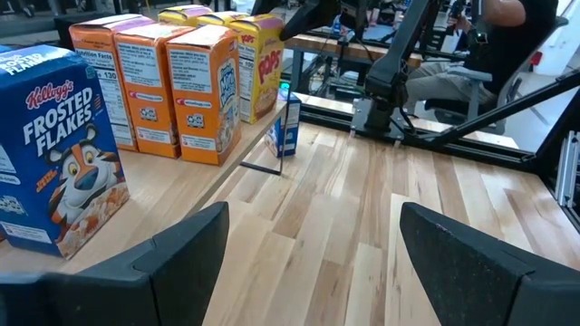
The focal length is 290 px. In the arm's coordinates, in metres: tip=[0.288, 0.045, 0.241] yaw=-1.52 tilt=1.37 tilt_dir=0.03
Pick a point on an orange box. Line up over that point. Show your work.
Orange box: pixel (140, 41)
Spot straight below the gripper: below the image
Offset right in the image: about -0.140 m
Offset up in the image: about 0.180 m
Image right, in the arm's axes = (cos(yaw), sin(yaw)) = (cos(-1.52), sin(-1.52)) = (0.051, -0.999)
Image up, in the arm's axes = (-sin(yaw), cos(yaw)) = (0.999, 0.051)
Move = offset right * image right + offset up * image up = -0.140 * (0.051, -0.999) + 0.180 * (0.999, 0.051) = (0.173, 0.149) m
Target = tip + move = (0.288, 0.045) + (0.173, 0.149) = (0.461, 0.194) m
Length of the move = sqrt(0.173^2 + 0.149^2) = 0.228 m
Already lined up (within 0.02 m)? 0.228 >= 0.02, so no
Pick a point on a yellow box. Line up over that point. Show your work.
Yellow box: pixel (258, 28)
Spot straight below the gripper: below the image
Offset right in the image: about -0.050 m
Offset up in the image: about 0.274 m
Image right, in the arm's axes = (cos(yaw), sin(yaw)) = (cos(-1.52), sin(-1.52)) = (0.051, -0.999)
Image up, in the arm's axes = (-sin(yaw), cos(yaw)) = (0.999, 0.051)
Move = offset right * image right + offset up * image up = -0.050 * (0.051, -0.999) + 0.274 * (0.999, 0.051) = (0.271, 0.064) m
Target = tip + move = (0.288, 0.045) + (0.271, 0.064) = (0.559, 0.109) m
Length of the move = sqrt(0.271^2 + 0.064^2) = 0.278 m
Already lined up (within 0.02 m)? 0.278 >= 0.02, so no
